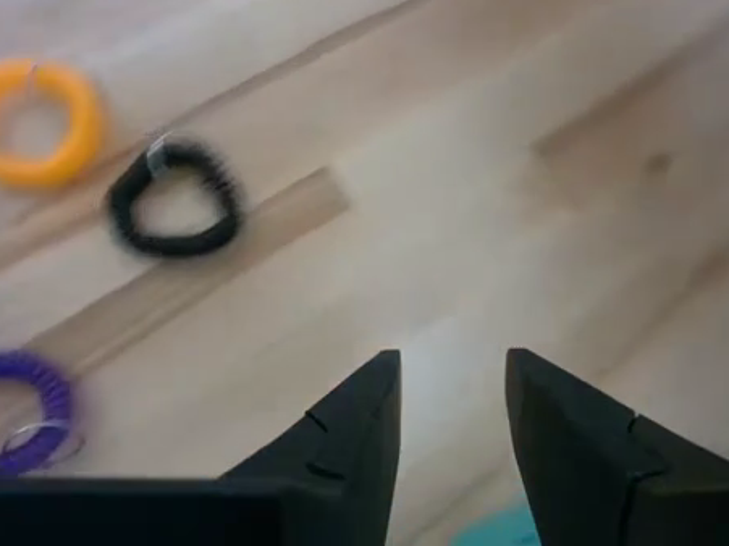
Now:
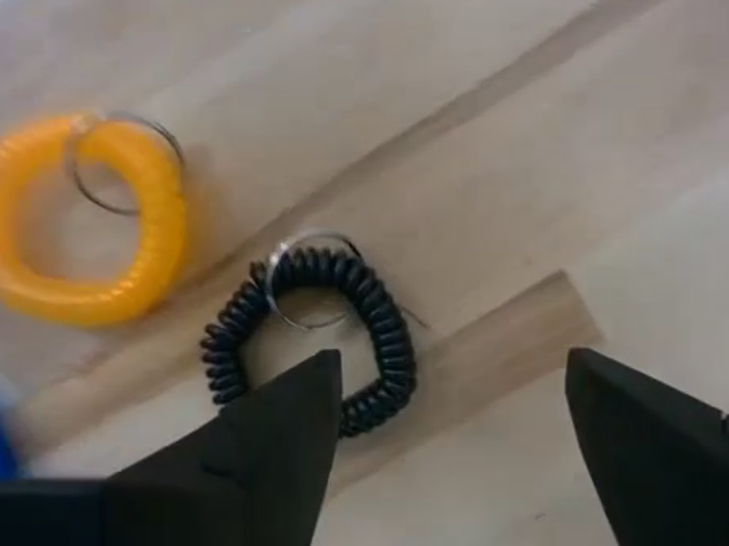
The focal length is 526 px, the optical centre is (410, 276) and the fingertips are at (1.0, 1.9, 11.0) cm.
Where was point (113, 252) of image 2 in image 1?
[49, 142]
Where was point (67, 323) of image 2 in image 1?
[10, 185]
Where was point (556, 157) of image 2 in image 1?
[325, 102]
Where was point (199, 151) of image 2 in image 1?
[113, 86]
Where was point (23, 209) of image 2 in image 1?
out of view
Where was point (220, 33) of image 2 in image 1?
[131, 24]
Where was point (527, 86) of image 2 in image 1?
[311, 62]
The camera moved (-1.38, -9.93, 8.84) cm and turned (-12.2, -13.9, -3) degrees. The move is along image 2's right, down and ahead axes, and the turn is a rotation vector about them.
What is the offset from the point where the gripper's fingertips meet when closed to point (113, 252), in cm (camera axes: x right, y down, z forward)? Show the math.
Same point in image 1: (49, 142)
Lens distortion: small
Corrected for the turn = (49, 142) rotated by (12.2, 13.9, 3) degrees = (203, 24)
Parallax in y = 24 - 252 = -228 px
Pixels from centre = 24 - 276 = -252 px
Depth = (focal length · move down - pixels from centre · move ahead) / parallax = (526 · (-9.93) - (-252) · 8.84) / (-228) = (-5223.18 - (-2227.68)) / (-228) = -2995.5 / (-228) = 13.1 cm
Right of the camera = (x - centre x) · depth / focal length = (113 - 410) · 13.1 / 526 = -7.4 cm
Down from the camera = (y - centre y) · depth / focal length = (252 - 276) · 13.1 / 526 = -0.6 cm
Offset = (right, down, depth) - fingertips = (-7.4, -0.6, 13.1) - (1.0, 1.9, 11.0) = (-8.4, -2.5, 2.1) cm
Between the fingers? no
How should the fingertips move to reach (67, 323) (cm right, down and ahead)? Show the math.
Same point in image 1: (10, 185)
Lens distortion: small
Corrected for the turn = (10, 185) rotated by (12.2, 13.9, 3) degrees = (174, 68)
Parallax in y = 68 - 323 = -255 px
Pixels from centre = 68 - 276 = -208 px
Depth = (focal length · move down - pixels from centre · move ahead) / parallax = (526 · (-9.93) - (-208) · 8.84) / (-255) = (-5223.18 - (-1838.72)) / (-255) = -3384.46 / (-255) = 13.3 cm
Right of the camera = (x - centre x) · depth / focal length = (67 - 410) · 13.3 / 526 = -8.7 cm
Down from the camera = (y - centre y) · depth / focal length = (323 - 276) · 13.3 / 526 = 1.2 cm
Offset = (right, down, depth) - fingertips = (-8.7, 1.2, 13.3) - (1.0, 1.9, 11.0) = (-9.7, -0.7, 2.3) cm
Between the fingers? no
